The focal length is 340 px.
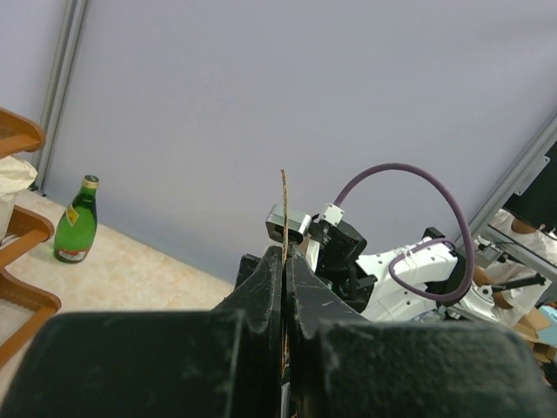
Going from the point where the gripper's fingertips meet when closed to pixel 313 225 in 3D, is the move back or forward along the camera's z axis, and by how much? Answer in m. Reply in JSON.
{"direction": "forward", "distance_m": 0.199}

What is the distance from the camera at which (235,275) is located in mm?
907

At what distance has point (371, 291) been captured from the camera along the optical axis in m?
0.473

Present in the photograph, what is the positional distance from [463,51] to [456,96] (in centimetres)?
8.8

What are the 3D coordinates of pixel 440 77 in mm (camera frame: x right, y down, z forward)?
(335, -281, 716)

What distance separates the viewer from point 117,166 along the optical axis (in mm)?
845

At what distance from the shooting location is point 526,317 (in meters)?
1.501

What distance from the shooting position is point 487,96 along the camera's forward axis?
2.370 feet

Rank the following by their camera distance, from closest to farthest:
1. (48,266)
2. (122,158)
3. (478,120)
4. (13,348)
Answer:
(13,348), (48,266), (478,120), (122,158)

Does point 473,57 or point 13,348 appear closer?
point 13,348

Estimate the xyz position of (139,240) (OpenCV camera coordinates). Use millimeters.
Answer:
(-364, 79, 860)

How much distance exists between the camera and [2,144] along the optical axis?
397 millimetres

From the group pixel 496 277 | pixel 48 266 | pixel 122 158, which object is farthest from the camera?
pixel 496 277

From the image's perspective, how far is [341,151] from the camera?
790 millimetres

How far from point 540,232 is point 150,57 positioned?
4.403ft

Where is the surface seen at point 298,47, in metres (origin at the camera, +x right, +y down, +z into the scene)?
(0.032, -0.344, 0.718)

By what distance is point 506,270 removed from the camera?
4.397 feet

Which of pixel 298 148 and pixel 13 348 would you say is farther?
pixel 298 148

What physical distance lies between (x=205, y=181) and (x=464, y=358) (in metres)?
0.841

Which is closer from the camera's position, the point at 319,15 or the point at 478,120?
the point at 319,15

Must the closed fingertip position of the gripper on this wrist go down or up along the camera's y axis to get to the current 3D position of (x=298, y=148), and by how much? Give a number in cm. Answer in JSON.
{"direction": "up", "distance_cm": 16.2}

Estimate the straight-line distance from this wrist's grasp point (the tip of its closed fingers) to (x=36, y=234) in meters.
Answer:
0.497

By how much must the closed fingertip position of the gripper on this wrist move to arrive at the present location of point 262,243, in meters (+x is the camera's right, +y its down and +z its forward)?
(-0.055, 0.069, 0.744)

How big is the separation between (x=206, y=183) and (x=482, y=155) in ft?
2.137

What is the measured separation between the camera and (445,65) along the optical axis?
707 mm

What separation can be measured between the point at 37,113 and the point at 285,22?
23.39 inches

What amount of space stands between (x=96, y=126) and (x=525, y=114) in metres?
0.981
